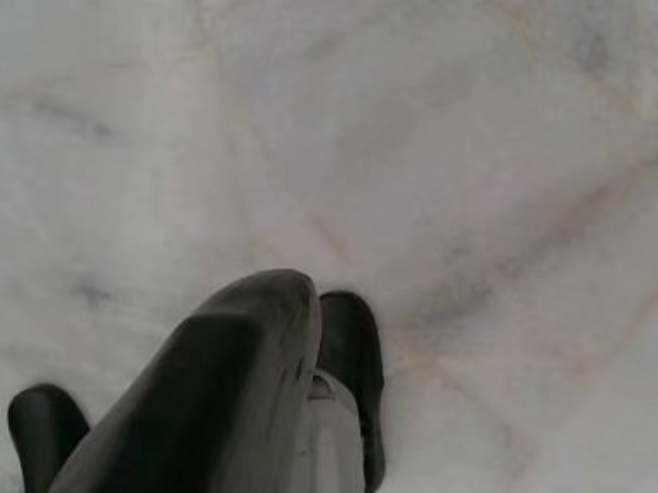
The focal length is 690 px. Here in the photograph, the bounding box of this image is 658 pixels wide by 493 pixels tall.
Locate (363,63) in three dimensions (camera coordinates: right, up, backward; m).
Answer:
(0.031, 0.164, -0.616)

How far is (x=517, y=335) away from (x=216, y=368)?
0.58 meters

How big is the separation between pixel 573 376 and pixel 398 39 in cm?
34.2

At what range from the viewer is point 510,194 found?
604mm

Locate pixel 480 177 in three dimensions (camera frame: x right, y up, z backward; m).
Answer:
(0.135, 0.062, -0.607)

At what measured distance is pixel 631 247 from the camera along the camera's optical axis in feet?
1.93

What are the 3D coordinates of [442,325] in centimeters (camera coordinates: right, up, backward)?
(10.4, -7.2, -62.6)

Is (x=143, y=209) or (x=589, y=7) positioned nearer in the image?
(x=589, y=7)

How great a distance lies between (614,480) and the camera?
0.61 m

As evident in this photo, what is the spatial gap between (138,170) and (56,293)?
14.7 cm

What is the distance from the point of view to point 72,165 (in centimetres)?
68.2

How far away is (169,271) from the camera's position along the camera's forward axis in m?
0.68

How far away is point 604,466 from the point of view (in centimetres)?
61.1

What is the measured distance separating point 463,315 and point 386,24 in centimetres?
26.9

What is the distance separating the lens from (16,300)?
0.71 meters

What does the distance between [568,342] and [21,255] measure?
526mm

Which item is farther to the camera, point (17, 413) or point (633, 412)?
point (17, 413)

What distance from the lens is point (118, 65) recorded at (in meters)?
0.66

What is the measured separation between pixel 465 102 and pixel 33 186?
41.6 cm

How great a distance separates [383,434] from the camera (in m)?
0.65

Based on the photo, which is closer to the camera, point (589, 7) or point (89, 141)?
point (589, 7)
